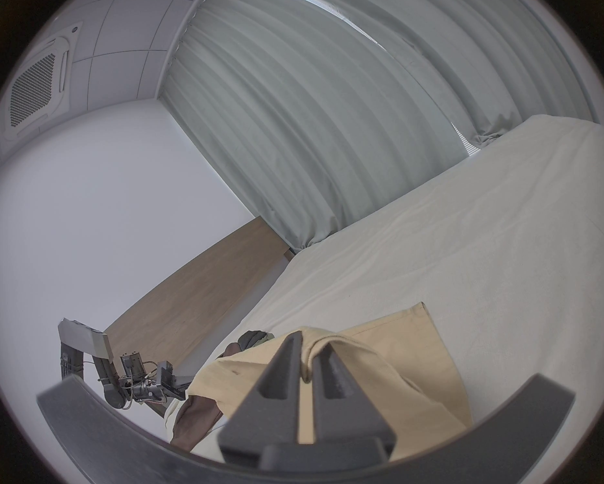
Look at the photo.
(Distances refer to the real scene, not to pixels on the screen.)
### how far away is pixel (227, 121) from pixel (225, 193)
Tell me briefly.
Straight line: 61.4 centimetres.

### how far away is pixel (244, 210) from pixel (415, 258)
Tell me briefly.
Straight line: 138.8 centimetres.

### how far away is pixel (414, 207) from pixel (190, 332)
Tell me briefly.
Straight line: 128.3 centimetres.

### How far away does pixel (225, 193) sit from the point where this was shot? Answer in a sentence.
The camera is 140.9 centimetres from pixel (225, 193).

